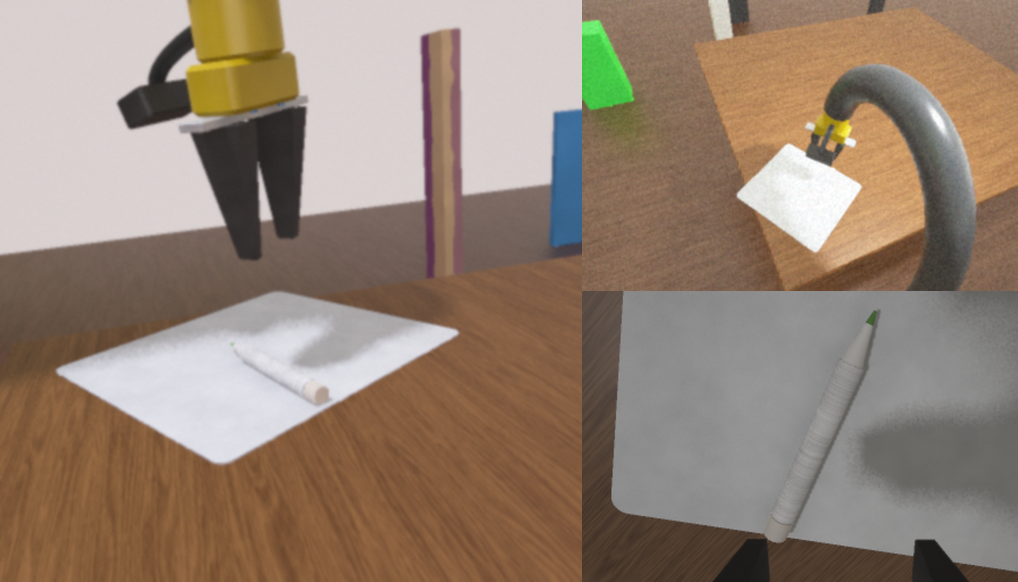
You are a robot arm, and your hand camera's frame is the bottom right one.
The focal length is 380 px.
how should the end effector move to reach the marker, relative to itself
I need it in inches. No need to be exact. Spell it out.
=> left: zero inches, up: zero inches, forward: four inches
